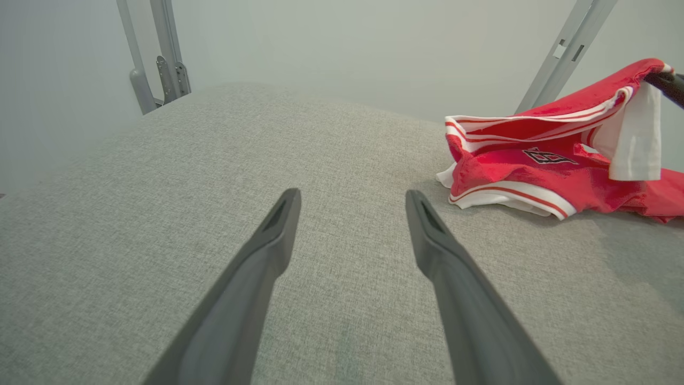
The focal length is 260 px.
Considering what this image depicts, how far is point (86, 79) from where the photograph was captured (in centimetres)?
56.2

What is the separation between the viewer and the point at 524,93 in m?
0.619

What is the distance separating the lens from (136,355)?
0.448 feet

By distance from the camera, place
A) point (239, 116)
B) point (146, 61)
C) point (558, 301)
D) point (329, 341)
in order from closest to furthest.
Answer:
point (329, 341) → point (558, 301) → point (239, 116) → point (146, 61)

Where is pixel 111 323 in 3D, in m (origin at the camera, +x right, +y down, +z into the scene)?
(-0.135, 0.082, 0.145)

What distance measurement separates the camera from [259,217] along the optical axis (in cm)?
21.2

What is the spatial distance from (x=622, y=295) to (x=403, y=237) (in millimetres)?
185

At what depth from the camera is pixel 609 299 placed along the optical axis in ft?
0.639

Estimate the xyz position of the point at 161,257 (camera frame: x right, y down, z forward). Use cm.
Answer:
(-12.5, 5.2, 17.7)

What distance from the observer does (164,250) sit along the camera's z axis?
0.181 meters

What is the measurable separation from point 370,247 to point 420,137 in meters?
0.208

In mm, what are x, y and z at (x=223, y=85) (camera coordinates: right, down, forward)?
(-197, -163, 429)

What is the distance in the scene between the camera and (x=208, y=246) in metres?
0.188

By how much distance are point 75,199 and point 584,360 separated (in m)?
0.397

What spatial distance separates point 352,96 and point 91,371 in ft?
2.343

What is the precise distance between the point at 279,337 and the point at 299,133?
0.223 metres

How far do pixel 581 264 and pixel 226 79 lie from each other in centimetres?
89.9

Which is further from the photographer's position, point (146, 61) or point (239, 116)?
point (146, 61)

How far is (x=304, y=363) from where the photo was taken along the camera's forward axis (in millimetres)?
146

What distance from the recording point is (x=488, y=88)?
2.076 ft

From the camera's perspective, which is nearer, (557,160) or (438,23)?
(557,160)

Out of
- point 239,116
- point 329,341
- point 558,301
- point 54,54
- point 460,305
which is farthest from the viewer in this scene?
point 54,54

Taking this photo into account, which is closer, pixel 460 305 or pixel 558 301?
pixel 460 305
